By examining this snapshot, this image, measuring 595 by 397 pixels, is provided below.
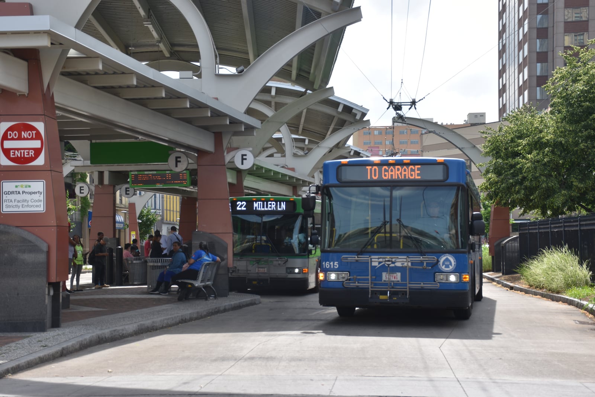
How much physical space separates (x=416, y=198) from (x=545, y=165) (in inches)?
650

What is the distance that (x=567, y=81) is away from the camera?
26750mm

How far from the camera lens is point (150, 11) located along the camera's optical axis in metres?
23.4

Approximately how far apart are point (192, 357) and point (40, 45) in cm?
512

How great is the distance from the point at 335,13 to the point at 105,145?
781 cm

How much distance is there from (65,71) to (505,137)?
22173 mm

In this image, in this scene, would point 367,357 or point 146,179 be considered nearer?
point 367,357

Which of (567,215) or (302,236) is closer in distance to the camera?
(302,236)

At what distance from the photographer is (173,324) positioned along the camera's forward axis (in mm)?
13219

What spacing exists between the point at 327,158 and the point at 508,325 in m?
30.5

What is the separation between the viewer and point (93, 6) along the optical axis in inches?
465

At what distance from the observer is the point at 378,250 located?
1238 cm

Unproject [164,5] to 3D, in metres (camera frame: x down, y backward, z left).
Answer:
(-6.22, -23.20, 4.30)

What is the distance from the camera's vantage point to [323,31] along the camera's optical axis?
65.8 feet

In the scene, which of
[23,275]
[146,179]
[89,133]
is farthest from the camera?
[146,179]

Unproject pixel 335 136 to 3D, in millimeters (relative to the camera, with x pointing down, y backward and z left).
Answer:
(-3199, -37094, -1982)

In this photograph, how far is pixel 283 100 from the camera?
3512cm

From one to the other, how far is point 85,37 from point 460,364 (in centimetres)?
746

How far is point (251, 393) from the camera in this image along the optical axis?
275 inches

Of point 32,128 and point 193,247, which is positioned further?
point 193,247

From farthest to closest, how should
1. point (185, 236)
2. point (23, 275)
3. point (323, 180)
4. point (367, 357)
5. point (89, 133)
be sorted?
1. point (185, 236)
2. point (89, 133)
3. point (323, 180)
4. point (23, 275)
5. point (367, 357)

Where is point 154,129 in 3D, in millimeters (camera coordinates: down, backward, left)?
(-1610, -16766, 3320)

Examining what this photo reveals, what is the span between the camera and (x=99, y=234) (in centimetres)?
2277
